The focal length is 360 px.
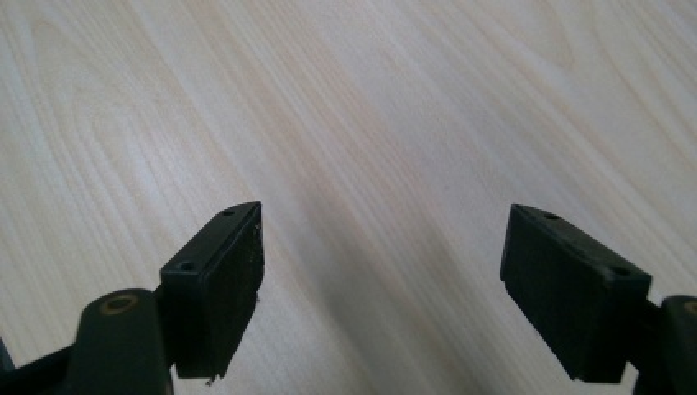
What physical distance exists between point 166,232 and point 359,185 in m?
0.08

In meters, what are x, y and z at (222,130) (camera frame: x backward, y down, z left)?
(-0.142, -0.026, 0.050)

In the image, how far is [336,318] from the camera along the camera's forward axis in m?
0.13

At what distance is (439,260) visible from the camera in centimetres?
13.0

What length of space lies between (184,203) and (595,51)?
0.559 feet

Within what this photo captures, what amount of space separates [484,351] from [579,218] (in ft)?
0.20

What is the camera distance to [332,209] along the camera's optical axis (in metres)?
0.14

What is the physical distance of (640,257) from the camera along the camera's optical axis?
0.13 meters

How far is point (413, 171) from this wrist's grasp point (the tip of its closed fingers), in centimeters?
3.2

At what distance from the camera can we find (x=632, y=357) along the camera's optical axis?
0.211 feet

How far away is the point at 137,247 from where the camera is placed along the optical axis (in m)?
0.14

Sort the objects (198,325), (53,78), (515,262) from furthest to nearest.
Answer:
(53,78), (515,262), (198,325)

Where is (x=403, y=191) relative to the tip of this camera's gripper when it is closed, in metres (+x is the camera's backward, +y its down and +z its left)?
(-0.022, -0.009, -0.012)

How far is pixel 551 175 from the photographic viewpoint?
5.21 inches

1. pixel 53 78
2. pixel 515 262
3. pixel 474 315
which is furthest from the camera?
pixel 53 78

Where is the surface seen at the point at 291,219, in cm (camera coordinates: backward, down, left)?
(-13.5, 0.9, 2.1)

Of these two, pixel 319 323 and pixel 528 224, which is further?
pixel 319 323

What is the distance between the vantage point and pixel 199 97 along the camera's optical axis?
5.67 inches

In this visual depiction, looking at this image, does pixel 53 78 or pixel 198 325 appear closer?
pixel 198 325

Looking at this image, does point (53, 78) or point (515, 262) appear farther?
point (53, 78)

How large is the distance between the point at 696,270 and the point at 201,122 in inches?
7.48

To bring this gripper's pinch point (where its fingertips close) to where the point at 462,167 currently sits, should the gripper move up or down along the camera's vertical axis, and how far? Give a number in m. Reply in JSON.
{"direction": "up", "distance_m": 0.018}

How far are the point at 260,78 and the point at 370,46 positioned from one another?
0.152 ft

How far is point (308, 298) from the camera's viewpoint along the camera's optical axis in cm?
13.1

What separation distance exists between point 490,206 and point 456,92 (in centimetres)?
4.6

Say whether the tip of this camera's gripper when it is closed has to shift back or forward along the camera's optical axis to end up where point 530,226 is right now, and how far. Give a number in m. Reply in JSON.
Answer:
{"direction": "back", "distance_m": 0.031}

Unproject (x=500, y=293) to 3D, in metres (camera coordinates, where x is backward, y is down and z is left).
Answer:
(-0.128, 0.035, -0.055)
